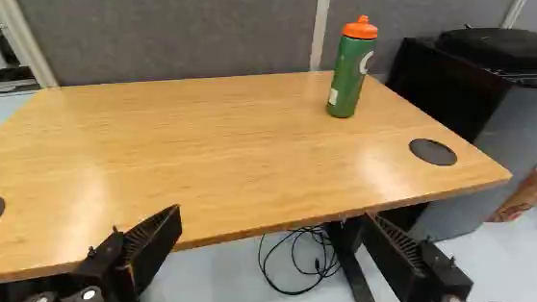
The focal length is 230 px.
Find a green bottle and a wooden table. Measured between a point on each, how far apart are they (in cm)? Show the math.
Green bottle: pixel (351, 73), depth: about 51.2 cm
Wooden table: pixel (194, 143), depth: about 49.1 cm
Gap across the image: about 37.9 cm
Depth gap = 51.2 - 49.1 = 2.1 cm
Total distance = sqrt(gap across the image^2 + depth gap^2) = sqrt(37.9^2 + 2.1^2) = 38.0 cm
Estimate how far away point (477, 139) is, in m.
0.66
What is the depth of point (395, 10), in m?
0.81
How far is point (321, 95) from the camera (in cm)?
69.1
